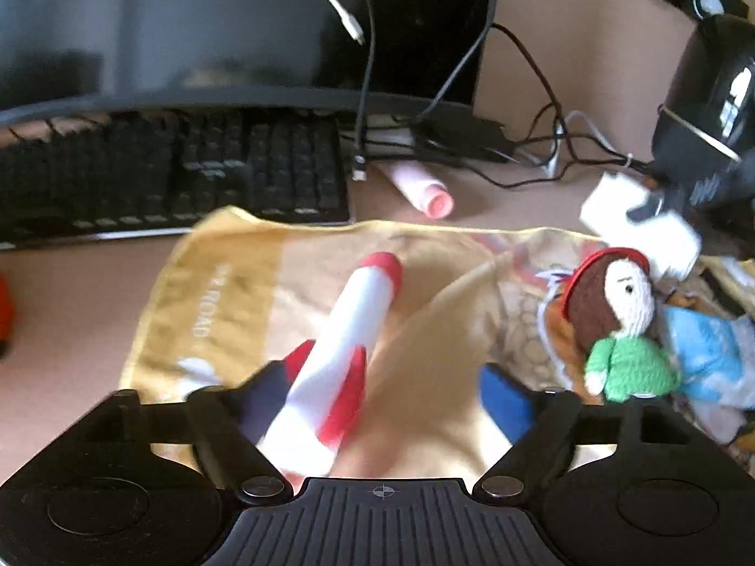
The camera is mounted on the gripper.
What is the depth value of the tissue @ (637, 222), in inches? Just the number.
11.8
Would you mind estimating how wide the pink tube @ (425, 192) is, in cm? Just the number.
3.3
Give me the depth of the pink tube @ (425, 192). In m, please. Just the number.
0.354
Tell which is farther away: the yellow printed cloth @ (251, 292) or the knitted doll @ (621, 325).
yellow printed cloth
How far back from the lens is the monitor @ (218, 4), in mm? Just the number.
254
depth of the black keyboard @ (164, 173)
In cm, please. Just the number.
29.5
